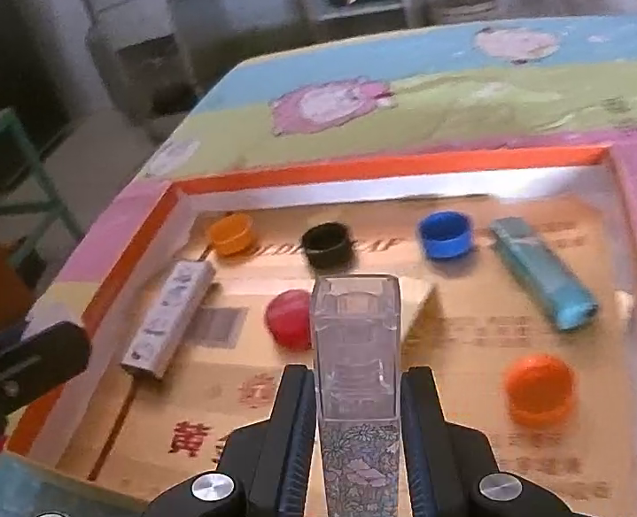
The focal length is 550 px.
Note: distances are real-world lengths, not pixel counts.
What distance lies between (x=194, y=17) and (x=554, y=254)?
191.9 cm

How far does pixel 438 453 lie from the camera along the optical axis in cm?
8.9

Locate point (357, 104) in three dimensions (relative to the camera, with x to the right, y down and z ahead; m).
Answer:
(0.034, -0.136, 0.473)

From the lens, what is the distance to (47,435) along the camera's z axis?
26.2 centimetres

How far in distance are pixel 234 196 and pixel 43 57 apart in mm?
2760

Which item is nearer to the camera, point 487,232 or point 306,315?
point 306,315

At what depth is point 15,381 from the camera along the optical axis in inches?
5.90

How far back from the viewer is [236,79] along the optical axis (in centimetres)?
62.6

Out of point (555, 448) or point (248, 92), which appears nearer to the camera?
point (555, 448)

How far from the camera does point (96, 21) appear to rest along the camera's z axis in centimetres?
185.6

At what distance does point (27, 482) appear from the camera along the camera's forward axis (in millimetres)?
257

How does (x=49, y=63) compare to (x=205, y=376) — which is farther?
(x=49, y=63)

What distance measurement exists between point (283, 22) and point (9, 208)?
125.1cm

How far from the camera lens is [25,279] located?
1.61m

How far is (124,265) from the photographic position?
33.7 cm

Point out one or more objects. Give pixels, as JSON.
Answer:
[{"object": "clear rectangular flower-printed lighter", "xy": [357, 396]}]

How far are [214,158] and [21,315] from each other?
0.705 feet

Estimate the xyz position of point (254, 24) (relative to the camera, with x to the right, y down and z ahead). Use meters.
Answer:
(-0.260, -0.905, 1.983)
